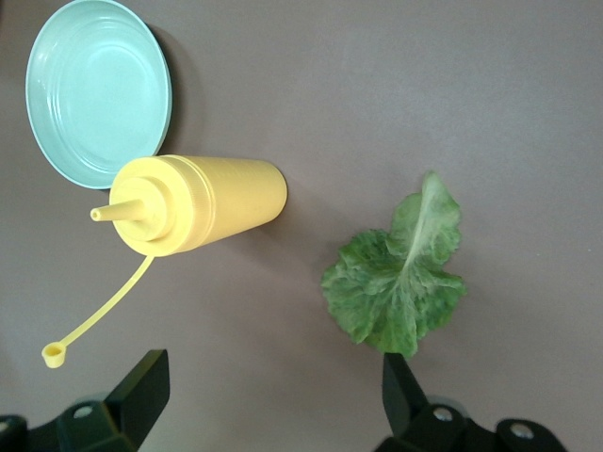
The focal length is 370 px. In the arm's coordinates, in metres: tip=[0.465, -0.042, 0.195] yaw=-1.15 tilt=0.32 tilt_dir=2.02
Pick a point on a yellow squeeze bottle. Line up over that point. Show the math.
Yellow squeeze bottle: pixel (172, 202)
Spot straight below the gripper: (352, 268)
Gap right in the image ~ -0.078 m
Gap up in the image ~ 0.069 m
Image right, in the arm's axes = (cos(yaw), sin(yaw)) = (cos(-1.15), sin(-1.15)) = (0.408, -0.913)
Image up, in the arm's axes = (-sin(yaw), cos(yaw)) = (0.913, 0.408)
Move = gap right * image right + gap up * image up = -0.078 * (0.408, -0.913) + 0.069 * (0.913, 0.408) = (0.031, 0.099) m
Goal = tip + move = (0.465, -0.042) + (0.031, 0.099) = (0.496, 0.057) m
Distance to move = sqrt(0.031**2 + 0.099**2) = 0.104 m
Lined up before the move (within 0.02 m)? 0.104 >= 0.02, so no
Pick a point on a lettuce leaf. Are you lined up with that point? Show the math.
Lettuce leaf: pixel (388, 291)
Spot straight below the gripper: (352, 268)
Gap right in the image ~ 0.033 m
Gap up in the image ~ -0.020 m
Image right, in the arm's axes = (cos(yaw), sin(yaw)) = (cos(-1.15), sin(-1.15)) = (0.408, -0.913)
Image up, in the arm's axes = (-sin(yaw), cos(yaw)) = (0.913, 0.408)
Move = gap right * image right + gap up * image up = 0.033 * (0.408, -0.913) + (-0.020) * (0.913, 0.408) = (-0.005, -0.038) m
Goal = tip + move = (0.465, -0.042) + (-0.005, -0.038) = (0.460, -0.080) m
Distance to move = sqrt((-0.005)**2 + (-0.038)**2) = 0.038 m
Lined up (within 0.02 m)? 0.038 >= 0.02, so no
